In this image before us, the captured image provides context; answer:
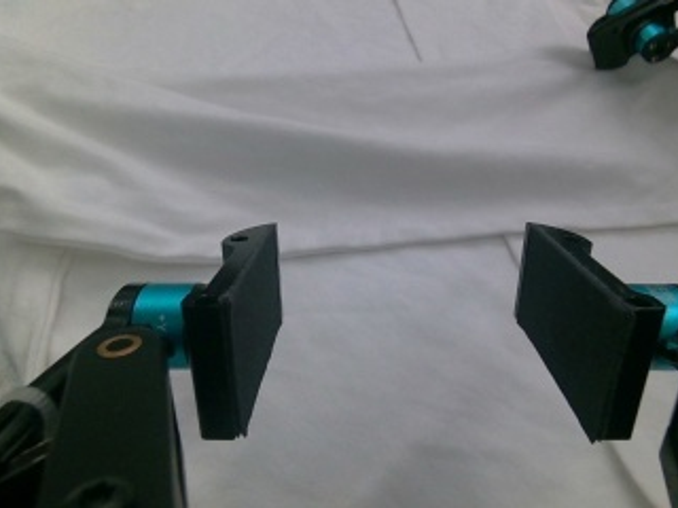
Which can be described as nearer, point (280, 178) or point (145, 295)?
point (145, 295)

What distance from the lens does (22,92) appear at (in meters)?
0.236

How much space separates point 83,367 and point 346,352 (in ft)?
0.324

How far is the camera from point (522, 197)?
21.1cm

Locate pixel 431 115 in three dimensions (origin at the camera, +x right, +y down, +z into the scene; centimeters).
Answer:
(5.1, -7.6, 24.9)

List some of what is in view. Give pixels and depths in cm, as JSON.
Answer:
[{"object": "cloth", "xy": [388, 168], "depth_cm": 21.7}]

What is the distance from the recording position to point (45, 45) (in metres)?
0.266

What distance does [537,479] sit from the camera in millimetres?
132

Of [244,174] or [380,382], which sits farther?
[244,174]

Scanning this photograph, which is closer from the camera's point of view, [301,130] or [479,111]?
[301,130]

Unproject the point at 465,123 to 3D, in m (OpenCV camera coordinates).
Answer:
(0.069, -0.071, 0.247)

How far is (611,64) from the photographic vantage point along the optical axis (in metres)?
0.275

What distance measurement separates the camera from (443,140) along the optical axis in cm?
23.5

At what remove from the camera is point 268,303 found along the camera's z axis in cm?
9.9

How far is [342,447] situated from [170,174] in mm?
137

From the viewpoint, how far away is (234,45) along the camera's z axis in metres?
0.283

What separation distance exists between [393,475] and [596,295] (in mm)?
82

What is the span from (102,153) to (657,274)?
247mm
